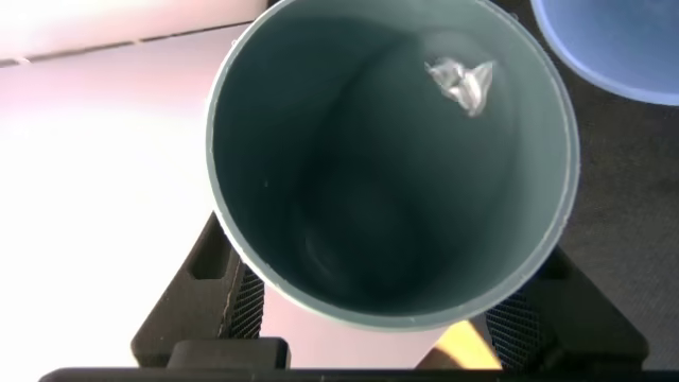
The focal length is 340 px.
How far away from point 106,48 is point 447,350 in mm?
436

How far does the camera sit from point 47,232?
278mm

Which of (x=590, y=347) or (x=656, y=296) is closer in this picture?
(x=590, y=347)

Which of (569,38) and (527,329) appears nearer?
(527,329)

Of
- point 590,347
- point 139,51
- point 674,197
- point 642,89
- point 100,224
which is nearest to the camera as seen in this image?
point 590,347

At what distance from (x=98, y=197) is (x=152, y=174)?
4.7 cm

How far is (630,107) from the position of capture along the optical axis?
171 millimetres

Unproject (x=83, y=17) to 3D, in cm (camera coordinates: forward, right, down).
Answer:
(29.8, -22.0, -15.1)

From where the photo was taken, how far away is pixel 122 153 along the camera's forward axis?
1.015ft

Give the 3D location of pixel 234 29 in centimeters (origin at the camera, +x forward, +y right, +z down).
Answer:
(37.7, -10.8, -17.8)

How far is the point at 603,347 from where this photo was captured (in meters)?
0.067

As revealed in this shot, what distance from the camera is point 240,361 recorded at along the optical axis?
65mm

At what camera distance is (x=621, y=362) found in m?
0.066

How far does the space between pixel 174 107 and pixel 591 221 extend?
13.80 inches

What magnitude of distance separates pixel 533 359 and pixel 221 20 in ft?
1.312

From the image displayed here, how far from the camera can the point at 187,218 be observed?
1.010 feet

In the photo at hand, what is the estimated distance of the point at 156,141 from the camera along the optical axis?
32.0 cm

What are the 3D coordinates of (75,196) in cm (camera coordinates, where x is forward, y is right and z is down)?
(29.1, -22.0, 0.6)

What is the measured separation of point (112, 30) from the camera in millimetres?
318

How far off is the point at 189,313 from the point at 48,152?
0.313 meters

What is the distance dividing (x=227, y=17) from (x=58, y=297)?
1.005ft

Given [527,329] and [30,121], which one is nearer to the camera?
[527,329]

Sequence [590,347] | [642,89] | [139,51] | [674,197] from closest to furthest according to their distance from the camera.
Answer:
1. [590,347]
2. [642,89]
3. [674,197]
4. [139,51]
